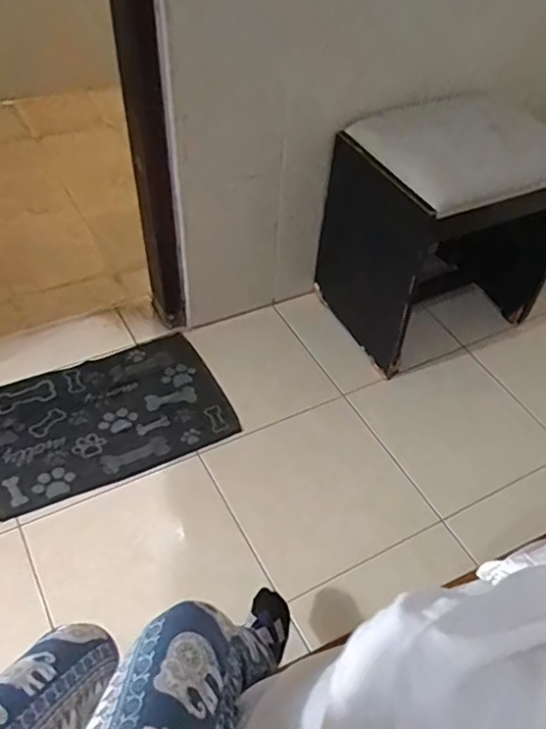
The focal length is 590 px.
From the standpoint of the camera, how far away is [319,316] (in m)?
1.70

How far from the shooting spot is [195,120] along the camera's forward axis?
1.33m

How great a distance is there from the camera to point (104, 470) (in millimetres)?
1325

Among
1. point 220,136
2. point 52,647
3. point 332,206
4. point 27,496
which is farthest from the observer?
point 332,206

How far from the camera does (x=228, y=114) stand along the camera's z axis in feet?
4.50

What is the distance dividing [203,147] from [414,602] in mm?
1305

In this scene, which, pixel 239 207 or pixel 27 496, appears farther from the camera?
pixel 239 207

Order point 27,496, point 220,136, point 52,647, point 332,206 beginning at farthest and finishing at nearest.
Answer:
point 332,206 → point 220,136 → point 27,496 → point 52,647

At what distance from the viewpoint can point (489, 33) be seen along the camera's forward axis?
1644 millimetres

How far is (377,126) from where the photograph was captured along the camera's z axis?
4.431 feet

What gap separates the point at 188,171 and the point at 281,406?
597mm

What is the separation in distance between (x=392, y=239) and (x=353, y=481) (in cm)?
61.4

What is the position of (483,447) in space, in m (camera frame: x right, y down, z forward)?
(0.522, 0.208, 1.427)

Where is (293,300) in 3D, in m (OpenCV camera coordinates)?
(0.061, -0.178, 1.721)

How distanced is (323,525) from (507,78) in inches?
53.42

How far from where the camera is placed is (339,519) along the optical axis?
128.9 cm

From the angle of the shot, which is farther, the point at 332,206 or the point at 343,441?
the point at 332,206

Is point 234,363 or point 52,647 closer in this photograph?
point 52,647

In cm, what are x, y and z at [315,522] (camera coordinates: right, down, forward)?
(9.5, 35.7, 129.1)

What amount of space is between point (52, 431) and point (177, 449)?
295 millimetres

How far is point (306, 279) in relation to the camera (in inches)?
67.30

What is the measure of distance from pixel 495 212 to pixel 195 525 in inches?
38.15

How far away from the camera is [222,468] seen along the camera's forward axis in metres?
1.35
